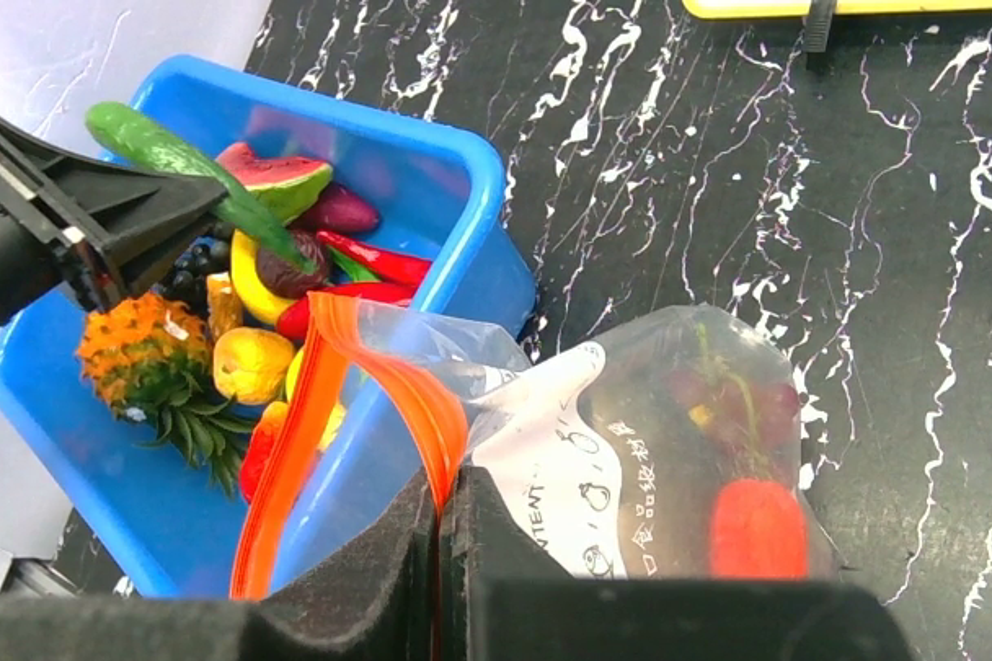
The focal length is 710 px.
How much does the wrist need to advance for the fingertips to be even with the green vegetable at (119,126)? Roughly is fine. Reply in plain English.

About 12 inches along the axis.

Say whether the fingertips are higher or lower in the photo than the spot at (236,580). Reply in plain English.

The fingertips are higher in the photo.

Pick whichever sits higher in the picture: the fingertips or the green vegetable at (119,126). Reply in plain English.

The green vegetable at (119,126) is higher in the picture.

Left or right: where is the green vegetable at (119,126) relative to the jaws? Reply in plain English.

left

